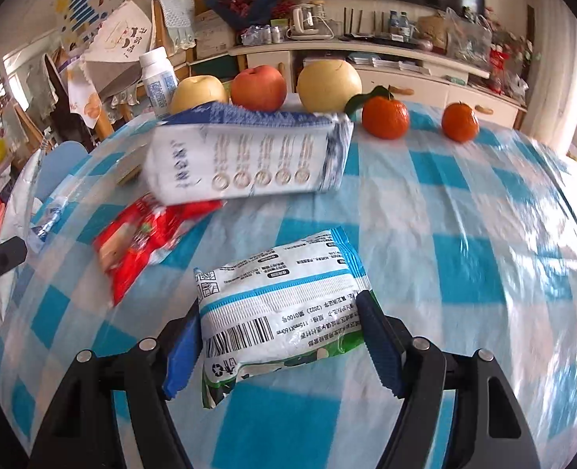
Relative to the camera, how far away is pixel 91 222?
22.5 centimetres

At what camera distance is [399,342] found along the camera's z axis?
0.241 ft

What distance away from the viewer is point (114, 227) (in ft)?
0.520

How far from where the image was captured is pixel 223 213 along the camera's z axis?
0.207 metres

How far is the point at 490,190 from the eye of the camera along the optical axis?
0.199 metres

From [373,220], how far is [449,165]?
0.140m

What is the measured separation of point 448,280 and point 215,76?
1576 millimetres

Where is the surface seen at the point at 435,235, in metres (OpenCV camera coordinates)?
(0.122, 0.001, 0.173)

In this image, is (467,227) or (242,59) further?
(242,59)

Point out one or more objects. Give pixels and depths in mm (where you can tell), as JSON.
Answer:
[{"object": "white wipes pack", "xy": [284, 315], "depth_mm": 100}, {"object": "white-and-blue pack", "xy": [249, 153]}, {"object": "red wrapper", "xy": [142, 244], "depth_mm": 153}]

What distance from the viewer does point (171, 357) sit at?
0.225 feet

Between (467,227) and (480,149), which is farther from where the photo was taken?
(480,149)

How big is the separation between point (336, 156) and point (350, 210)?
0.047 metres

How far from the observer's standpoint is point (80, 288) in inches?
6.59

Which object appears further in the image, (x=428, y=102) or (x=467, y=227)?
(x=428, y=102)

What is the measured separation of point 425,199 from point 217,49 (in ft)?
4.950

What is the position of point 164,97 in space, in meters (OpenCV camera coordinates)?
(-0.177, -0.197, 0.274)

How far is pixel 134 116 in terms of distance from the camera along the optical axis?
121.5 centimetres
